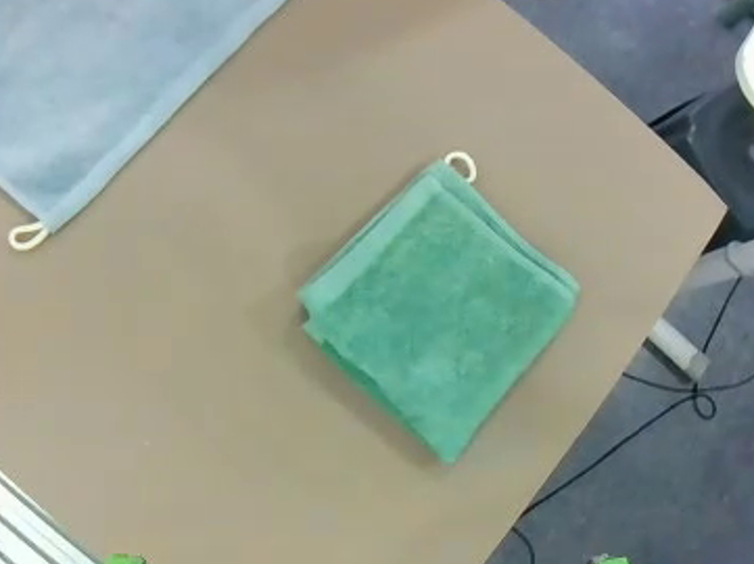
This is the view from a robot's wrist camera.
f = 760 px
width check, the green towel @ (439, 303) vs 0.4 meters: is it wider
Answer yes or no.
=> no
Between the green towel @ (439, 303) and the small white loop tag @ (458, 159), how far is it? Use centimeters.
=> 13.3 centimeters
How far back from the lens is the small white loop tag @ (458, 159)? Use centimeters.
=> 62.7 centimeters
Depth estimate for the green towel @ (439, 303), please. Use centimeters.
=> 58.8 centimeters
